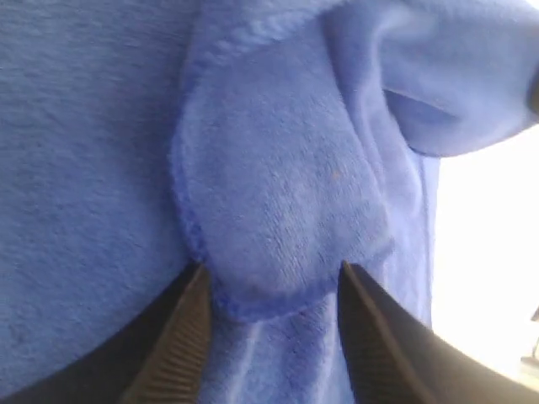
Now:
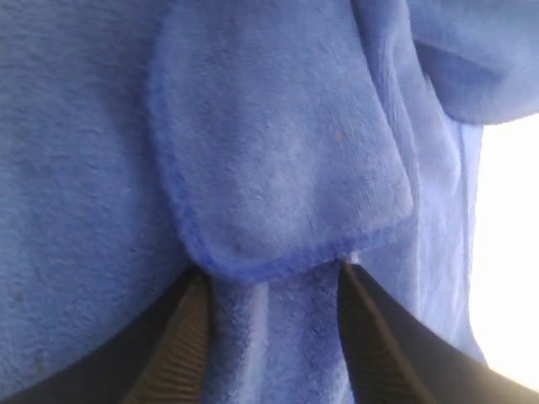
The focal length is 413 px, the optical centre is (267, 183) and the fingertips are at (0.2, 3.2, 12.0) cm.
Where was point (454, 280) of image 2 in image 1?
[418, 293]
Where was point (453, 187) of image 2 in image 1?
[415, 208]
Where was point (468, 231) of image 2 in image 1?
[429, 248]
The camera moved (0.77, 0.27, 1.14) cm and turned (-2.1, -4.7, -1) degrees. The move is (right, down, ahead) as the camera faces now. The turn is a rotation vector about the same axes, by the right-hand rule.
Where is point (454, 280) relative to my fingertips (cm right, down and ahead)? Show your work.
In image 1: (418, 293)
Lens distortion: small
Corrected for the turn = (418, 293) rotated by (2.1, 4.7, 1) degrees = (454, 283)
Parallax in y = 283 - 280 = 3 px, too small to triangulate
Depth: about 22.6 cm
Right of the camera = (x - centre x) * depth / focal length = (454 - 267) * 22.6 / 413 = 10.2 cm
Down from the camera = (y - centre y) * depth / focal length = (280 - 183) * 22.6 / 413 = 5.3 cm
From the fingertips = (right, down, depth) - fingertips = (10.2, 5.3, 22.6) - (0.2, 3.2, 12.0) = (10.0, 2.1, 10.6) cm
Between the fingers? no
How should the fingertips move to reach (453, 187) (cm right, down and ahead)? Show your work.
In image 1: (415, 208)
Lens distortion: small
Corrected for the turn = (415, 208) rotated by (2.1, 4.7, 1) degrees = (454, 196)
Parallax in y = 196 - 187 = 9 px, too small to triangulate
Depth: about 20.4 cm
Right of the camera = (x - centre x) * depth / focal length = (453 - 267) * 20.4 / 413 = 9.2 cm
Down from the camera = (y - centre y) * depth / focal length = (187 - 183) * 20.4 / 413 = 0.2 cm
From the fingertips = (right, down, depth) - fingertips = (9.2, 0.2, 20.4) - (0.2, 3.2, 12.0) = (9.0, -3.0, 8.4) cm
Between the fingers? no
